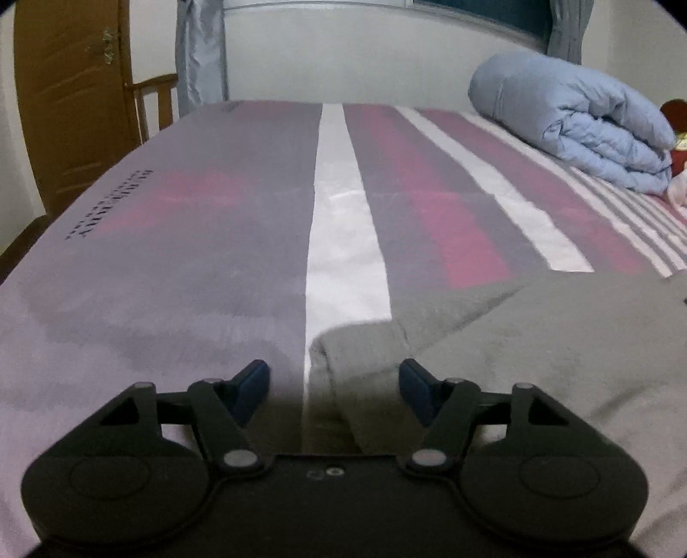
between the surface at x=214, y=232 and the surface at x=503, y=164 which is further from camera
I'd go with the surface at x=503, y=164.
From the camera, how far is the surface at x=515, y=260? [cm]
Estimated at 23.6 cm.
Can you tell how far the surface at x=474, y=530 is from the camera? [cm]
Approximately 3.9 cm.
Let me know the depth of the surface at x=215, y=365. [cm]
I'd say 15.7 cm.
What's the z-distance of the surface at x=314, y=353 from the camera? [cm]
The depth is 16.6 cm.
